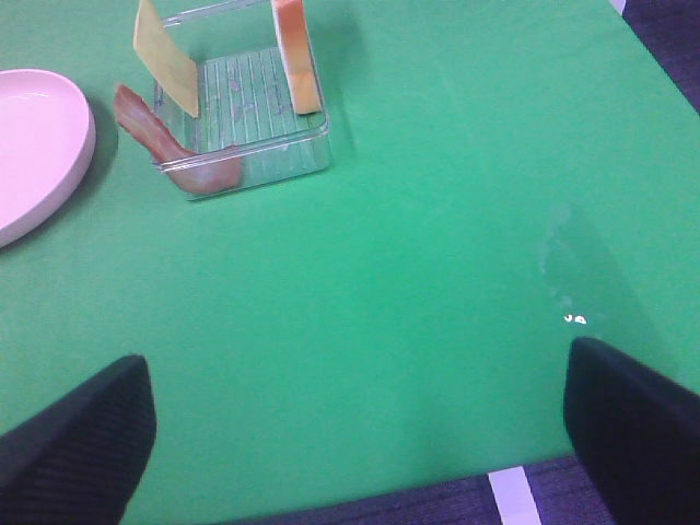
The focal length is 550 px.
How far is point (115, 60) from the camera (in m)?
0.545
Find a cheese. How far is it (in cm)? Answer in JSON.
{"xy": [290, 22], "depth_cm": 39.0}
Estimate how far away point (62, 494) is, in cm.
8.6
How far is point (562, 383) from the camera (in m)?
0.318
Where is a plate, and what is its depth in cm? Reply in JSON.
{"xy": [47, 120], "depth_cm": 49.9}
